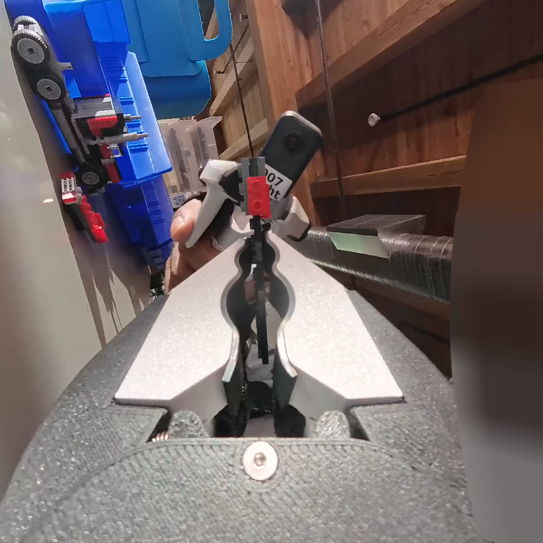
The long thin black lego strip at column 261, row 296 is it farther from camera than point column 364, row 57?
No.
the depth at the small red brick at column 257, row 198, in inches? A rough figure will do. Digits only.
5
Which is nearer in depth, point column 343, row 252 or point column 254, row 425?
point column 254, row 425
